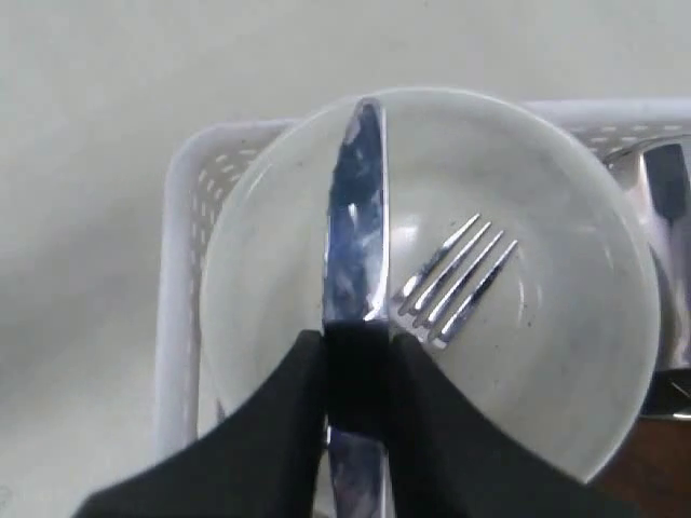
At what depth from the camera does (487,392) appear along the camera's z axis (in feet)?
0.574

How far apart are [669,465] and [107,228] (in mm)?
248

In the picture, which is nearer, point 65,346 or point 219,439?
point 219,439

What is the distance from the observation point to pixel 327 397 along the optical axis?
0.107 meters

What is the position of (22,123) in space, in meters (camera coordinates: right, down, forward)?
(-0.167, -0.059, 0.279)

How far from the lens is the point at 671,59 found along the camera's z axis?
10.20 inches

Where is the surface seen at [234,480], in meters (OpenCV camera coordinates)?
(-0.012, 0.027, 0.060)

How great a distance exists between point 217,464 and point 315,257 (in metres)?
0.125

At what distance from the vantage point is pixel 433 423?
0.259 feet

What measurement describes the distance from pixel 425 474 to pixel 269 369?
10.5cm

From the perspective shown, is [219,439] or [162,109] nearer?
[219,439]

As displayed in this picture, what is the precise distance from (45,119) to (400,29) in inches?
7.43

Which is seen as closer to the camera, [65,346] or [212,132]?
[212,132]

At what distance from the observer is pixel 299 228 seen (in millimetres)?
179

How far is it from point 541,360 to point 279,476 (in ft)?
0.416

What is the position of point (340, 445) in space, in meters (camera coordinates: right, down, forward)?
(-0.001, 0.044, 0.114)

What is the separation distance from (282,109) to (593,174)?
0.549 ft

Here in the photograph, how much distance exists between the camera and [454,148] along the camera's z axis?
16.8 centimetres

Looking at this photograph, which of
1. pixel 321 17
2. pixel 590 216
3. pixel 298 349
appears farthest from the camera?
pixel 321 17

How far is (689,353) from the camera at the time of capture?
5.32 inches

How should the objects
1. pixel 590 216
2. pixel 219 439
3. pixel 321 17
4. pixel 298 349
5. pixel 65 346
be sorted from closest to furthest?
1. pixel 219 439
2. pixel 298 349
3. pixel 590 216
4. pixel 65 346
5. pixel 321 17

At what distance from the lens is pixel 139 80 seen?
27.9cm

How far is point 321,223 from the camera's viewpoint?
18.5 centimetres
